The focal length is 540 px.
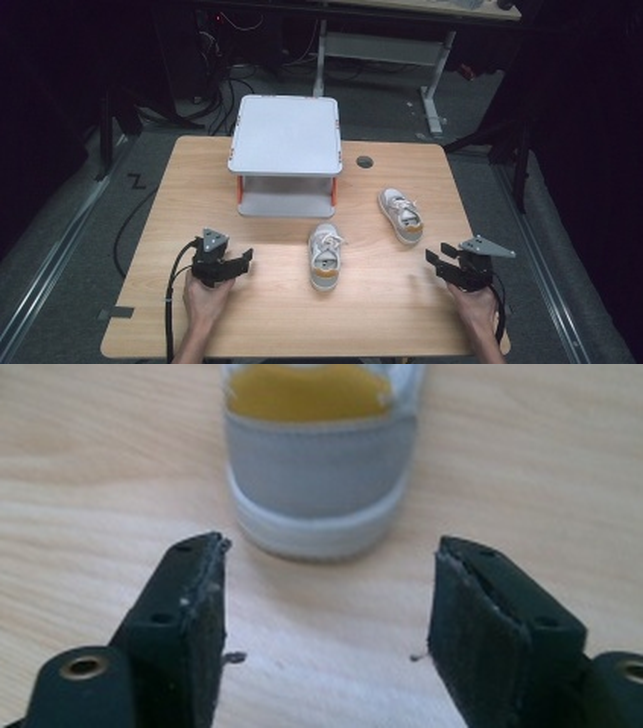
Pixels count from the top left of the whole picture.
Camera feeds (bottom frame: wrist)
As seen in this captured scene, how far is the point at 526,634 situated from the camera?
0.073 m

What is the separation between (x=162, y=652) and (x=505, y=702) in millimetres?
48

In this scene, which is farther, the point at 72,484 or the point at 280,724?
the point at 72,484

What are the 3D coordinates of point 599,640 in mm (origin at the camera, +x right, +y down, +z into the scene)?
(83, 28, 165)

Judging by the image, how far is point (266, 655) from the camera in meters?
0.160

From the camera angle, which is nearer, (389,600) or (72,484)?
(389,600)

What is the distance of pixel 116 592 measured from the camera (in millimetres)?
172

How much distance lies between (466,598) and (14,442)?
20.6 cm

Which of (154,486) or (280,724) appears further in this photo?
(154,486)

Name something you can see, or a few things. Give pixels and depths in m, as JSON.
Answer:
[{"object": "shoe", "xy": [324, 449], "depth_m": 0.146}]

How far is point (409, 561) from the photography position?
18.3 cm

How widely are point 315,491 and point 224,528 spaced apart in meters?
0.049

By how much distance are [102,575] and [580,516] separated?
16.7 centimetres

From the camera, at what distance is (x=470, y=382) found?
24.5 centimetres

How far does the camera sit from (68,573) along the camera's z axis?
177 millimetres

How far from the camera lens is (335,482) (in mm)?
153

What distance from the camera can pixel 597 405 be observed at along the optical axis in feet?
0.772

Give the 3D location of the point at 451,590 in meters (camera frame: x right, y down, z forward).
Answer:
(0.023, 0.008, 0.096)
